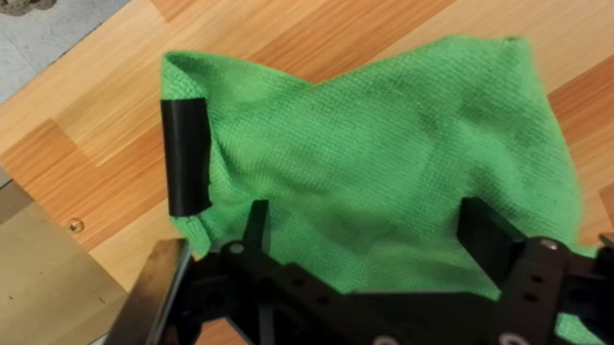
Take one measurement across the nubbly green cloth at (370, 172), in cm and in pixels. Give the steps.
Real size ~ 15.2 cm
Edge pixels: (210, 181), (571, 161)
Size in the image = sqrt((571 - 210)**2 + (181 - 161)**2) = 362 px
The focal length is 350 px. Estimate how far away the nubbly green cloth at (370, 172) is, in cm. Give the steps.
Depth = focal length * real size / size in the image = 350 * 15.2 / 362 = 14.7 cm
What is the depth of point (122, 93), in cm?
16.2
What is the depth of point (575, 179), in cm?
14.8
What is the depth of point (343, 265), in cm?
17.3
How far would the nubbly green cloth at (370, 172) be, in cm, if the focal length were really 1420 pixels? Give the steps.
Depth = focal length * real size / size in the image = 1420 * 15.2 / 362 = 59.6 cm
